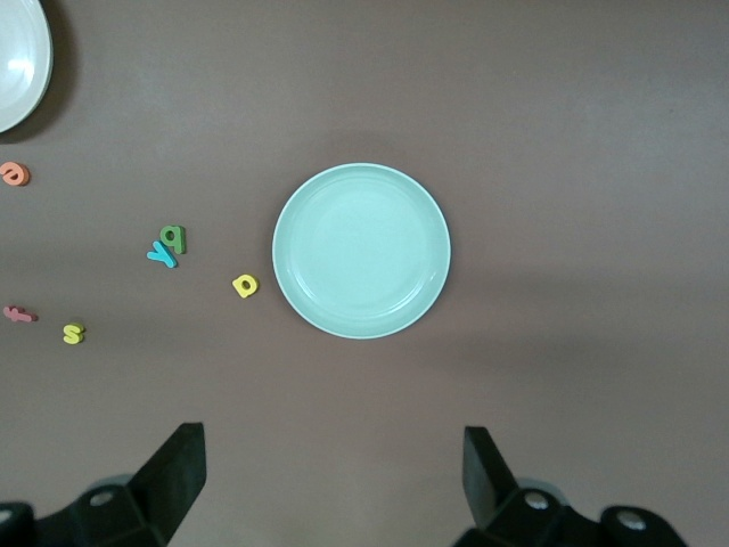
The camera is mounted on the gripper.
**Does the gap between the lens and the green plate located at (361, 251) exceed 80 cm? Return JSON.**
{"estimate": false}

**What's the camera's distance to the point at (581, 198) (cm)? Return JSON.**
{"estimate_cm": 50.2}

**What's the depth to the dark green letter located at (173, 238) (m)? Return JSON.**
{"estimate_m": 0.510}

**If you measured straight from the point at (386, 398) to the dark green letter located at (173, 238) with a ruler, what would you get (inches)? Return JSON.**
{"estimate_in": 12.7}

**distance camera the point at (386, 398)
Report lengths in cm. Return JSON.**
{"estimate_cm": 55.7}

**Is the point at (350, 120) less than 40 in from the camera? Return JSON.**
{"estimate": true}

